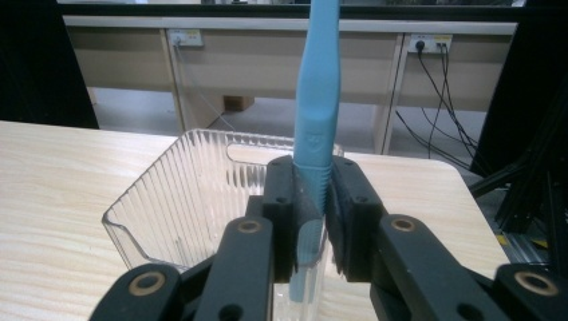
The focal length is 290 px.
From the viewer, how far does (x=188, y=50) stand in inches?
60.11

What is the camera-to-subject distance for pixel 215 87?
161.7cm

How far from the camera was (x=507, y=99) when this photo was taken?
1043 mm

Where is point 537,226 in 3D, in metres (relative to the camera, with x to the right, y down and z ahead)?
(0.989, 0.259, 1.124)

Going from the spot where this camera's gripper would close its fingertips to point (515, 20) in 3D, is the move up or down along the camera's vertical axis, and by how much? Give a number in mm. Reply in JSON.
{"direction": "up", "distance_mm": 436}

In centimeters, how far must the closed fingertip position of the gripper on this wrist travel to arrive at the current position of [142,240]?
11.5

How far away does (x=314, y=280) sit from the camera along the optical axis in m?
0.111

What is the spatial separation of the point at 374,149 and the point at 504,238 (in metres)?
0.792

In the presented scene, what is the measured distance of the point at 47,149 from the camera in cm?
43.6

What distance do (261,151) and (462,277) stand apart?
162 mm

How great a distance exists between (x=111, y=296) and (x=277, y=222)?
1.50 inches

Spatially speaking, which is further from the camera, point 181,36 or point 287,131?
point 287,131

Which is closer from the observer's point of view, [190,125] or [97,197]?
[97,197]

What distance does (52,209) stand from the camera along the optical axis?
0.313m

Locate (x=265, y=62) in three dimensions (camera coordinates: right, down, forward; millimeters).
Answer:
(-90, -503, 1489)

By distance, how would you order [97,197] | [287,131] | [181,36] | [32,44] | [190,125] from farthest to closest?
[287,131]
[190,125]
[181,36]
[32,44]
[97,197]

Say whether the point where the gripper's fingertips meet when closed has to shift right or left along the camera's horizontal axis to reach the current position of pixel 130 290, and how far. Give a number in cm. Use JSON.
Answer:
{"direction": "left", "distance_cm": 3.7}

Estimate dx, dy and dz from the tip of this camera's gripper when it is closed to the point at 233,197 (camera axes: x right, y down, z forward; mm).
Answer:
(-48, 22, 116)

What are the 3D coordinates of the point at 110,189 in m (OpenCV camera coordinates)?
(-0.206, 0.035, 0.344)

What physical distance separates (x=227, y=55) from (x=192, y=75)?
0.243 m

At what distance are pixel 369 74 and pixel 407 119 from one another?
749 mm

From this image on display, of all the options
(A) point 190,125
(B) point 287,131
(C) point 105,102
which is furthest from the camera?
(C) point 105,102

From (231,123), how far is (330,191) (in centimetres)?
203.5

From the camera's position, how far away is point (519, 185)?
3.502 feet

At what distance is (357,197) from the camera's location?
7.7 centimetres

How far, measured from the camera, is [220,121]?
6.890 ft
